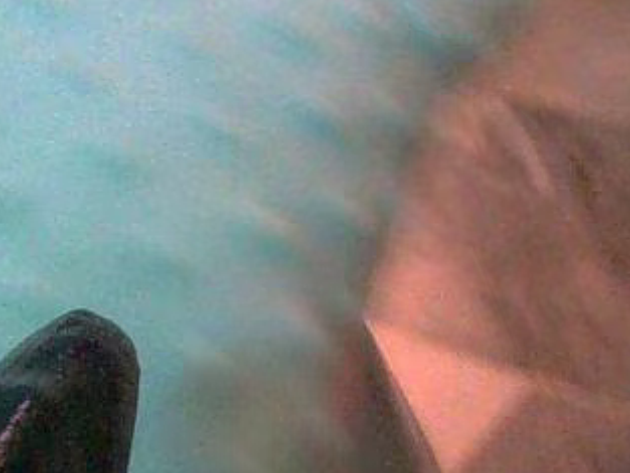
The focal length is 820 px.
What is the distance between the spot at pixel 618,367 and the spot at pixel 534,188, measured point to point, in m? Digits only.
0.206
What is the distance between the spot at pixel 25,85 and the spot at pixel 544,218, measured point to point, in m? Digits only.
0.657
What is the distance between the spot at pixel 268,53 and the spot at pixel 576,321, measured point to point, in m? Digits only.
0.566
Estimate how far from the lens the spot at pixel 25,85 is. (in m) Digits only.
0.164
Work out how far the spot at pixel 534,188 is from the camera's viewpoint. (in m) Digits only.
0.787
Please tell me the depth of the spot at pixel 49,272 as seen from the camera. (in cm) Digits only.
13.9
